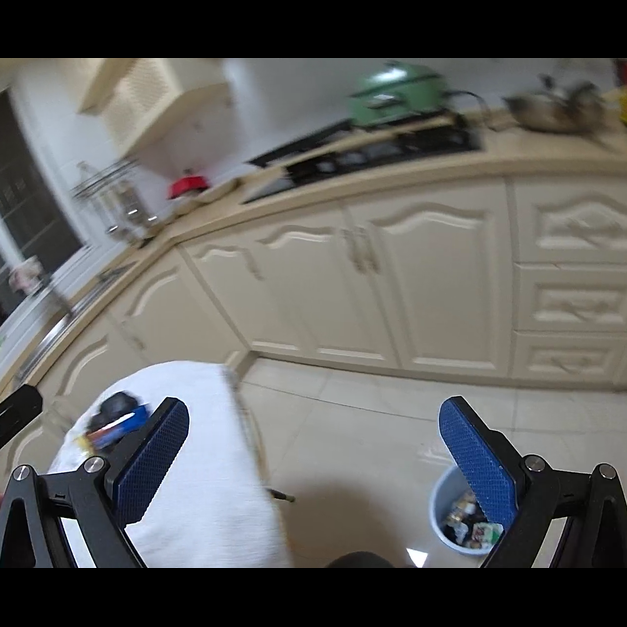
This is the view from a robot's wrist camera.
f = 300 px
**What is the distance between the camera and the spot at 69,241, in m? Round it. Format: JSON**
{"estimate_m": 1.26}

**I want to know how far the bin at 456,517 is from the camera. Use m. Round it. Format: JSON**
{"estimate_m": 0.60}

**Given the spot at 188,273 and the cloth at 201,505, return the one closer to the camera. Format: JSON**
{"estimate": "cloth at 201,505"}

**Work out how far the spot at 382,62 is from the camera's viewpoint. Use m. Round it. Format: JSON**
{"estimate_m": 0.82}

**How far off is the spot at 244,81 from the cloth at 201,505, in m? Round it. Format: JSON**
{"estimate_m": 1.54}

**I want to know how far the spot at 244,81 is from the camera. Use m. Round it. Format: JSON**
{"estimate_m": 1.08}

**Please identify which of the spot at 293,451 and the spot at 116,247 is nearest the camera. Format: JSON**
{"estimate": "spot at 293,451"}

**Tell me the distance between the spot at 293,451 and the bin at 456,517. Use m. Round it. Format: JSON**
{"estimate_m": 0.66}

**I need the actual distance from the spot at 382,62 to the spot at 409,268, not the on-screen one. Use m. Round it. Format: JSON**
{"estimate_m": 0.81}

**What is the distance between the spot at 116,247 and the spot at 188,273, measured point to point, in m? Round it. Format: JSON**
{"estimate_m": 0.65}

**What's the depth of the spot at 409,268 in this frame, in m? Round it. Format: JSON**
{"estimate_m": 0.77}

